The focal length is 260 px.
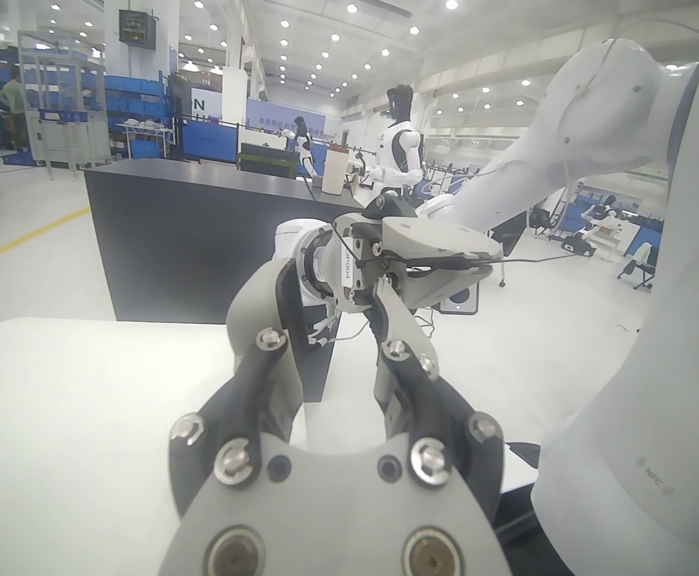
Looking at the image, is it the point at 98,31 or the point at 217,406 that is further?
the point at 98,31

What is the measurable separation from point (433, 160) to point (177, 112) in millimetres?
6153

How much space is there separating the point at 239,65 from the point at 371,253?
7.891 meters

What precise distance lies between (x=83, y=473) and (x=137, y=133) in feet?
22.145

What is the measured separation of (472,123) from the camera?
6.427 metres

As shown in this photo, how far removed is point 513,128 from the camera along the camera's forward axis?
580.2 centimetres

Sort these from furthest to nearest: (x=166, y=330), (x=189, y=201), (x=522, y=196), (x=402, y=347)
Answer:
(x=189, y=201)
(x=166, y=330)
(x=522, y=196)
(x=402, y=347)

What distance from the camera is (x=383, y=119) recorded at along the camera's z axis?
5.886 m

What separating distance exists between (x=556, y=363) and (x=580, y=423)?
2136mm

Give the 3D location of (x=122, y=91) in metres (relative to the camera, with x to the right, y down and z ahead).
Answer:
(-4.023, -3.622, 4.437)

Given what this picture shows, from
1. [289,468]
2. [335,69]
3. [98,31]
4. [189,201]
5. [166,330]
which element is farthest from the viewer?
[335,69]

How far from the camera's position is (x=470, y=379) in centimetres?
164.2

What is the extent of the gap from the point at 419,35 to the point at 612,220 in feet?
20.081

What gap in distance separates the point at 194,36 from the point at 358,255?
8261 mm

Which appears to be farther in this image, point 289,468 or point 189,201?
point 189,201

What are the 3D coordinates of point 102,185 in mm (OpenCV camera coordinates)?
(-602, -260, 625)

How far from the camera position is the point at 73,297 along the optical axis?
1.560m

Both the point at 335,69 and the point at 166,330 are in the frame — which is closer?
the point at 166,330

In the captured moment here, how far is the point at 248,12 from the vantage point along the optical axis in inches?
215.31

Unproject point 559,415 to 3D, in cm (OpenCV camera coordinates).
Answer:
(132.0, 76.9, 148.8)

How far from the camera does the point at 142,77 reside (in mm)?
4656

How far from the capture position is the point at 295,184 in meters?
0.969

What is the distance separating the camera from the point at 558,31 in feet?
15.134
